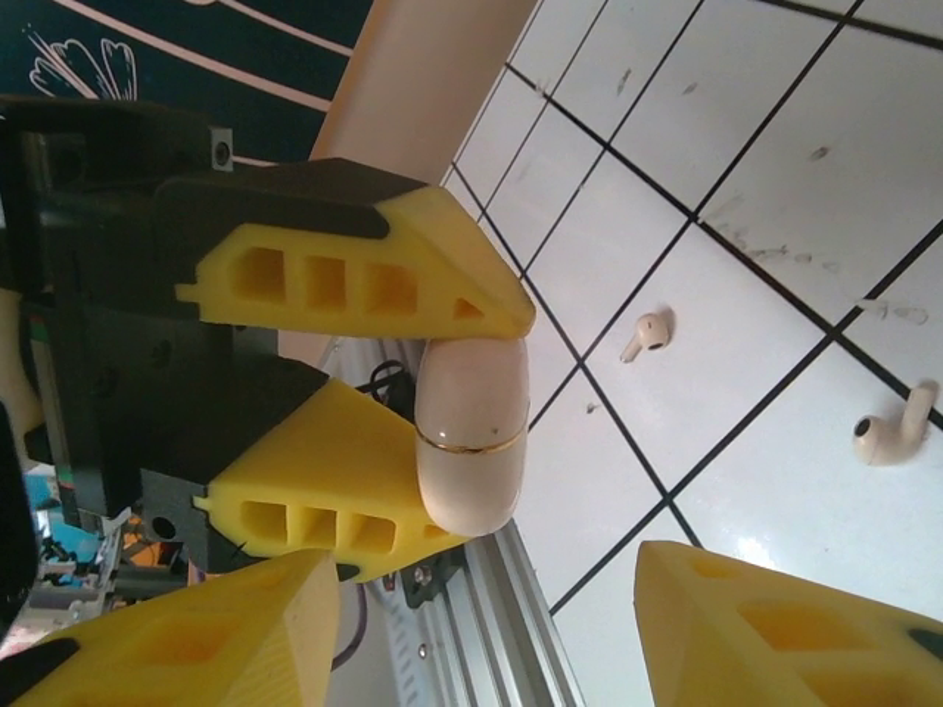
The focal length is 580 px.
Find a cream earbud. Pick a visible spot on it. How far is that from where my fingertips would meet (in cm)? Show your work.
Where the fingertips would meet: pixel (484, 574), depth ≈ 9.3 cm
Cream earbud: pixel (881, 442), depth ≈ 19.0 cm
Forward = object depth − fingertip depth = 19.0 − 9.3 = 9.7 cm
Right of the fingertips ≈ 13.4 cm
Down from the fingertips ≈ -0.7 cm
Total distance = √(forward² + right² + down²) = √(9.7² + 13.4² + (-0.7)²) = 16.6 cm
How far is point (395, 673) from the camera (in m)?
0.43
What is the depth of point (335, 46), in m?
0.54
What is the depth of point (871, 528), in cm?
19.7
